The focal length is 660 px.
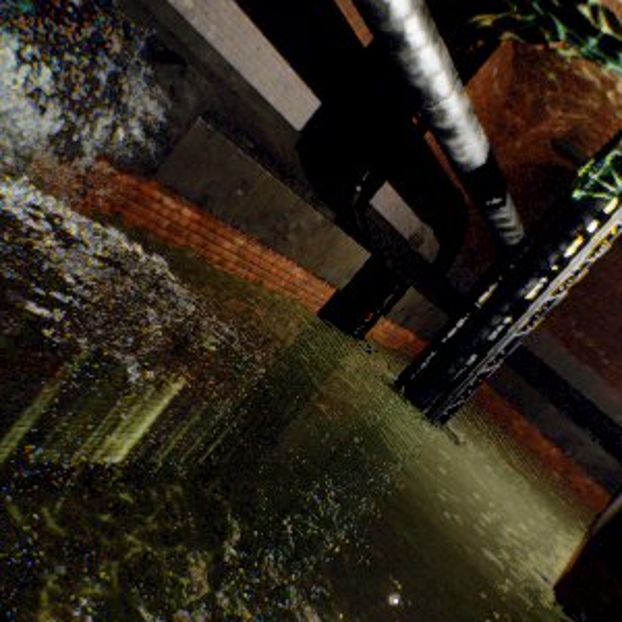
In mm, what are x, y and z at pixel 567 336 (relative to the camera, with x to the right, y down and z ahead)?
(7116, 757, 18056)

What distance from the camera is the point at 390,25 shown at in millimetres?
6348

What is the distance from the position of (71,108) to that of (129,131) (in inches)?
21.9

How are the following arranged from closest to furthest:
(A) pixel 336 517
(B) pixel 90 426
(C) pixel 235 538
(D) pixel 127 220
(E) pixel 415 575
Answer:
1. (D) pixel 127 220
2. (B) pixel 90 426
3. (A) pixel 336 517
4. (C) pixel 235 538
5. (E) pixel 415 575

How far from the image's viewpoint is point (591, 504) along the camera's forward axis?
586 inches

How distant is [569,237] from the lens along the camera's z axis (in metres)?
8.66

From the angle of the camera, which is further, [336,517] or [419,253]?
[419,253]

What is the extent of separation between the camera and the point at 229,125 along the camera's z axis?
748 cm

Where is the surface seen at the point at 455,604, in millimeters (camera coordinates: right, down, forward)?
(3237, 6585, 14359)

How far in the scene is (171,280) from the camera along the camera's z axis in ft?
23.8

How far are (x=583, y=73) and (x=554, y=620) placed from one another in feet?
30.5

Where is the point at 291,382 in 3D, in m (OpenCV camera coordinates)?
(-0.31, 1.20, 10.89)

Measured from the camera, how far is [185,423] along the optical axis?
9.45 m

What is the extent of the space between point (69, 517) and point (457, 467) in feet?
35.6

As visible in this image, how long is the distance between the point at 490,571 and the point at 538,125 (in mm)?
10310

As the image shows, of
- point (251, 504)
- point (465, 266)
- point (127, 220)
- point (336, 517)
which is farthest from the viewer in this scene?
point (465, 266)

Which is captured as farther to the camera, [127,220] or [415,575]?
[415,575]

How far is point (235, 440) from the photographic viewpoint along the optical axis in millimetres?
10909

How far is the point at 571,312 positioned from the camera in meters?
18.2

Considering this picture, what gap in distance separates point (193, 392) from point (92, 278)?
3.00 metres

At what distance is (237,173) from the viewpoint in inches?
266

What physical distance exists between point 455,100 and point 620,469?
422 inches

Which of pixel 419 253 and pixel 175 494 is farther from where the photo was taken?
pixel 419 253
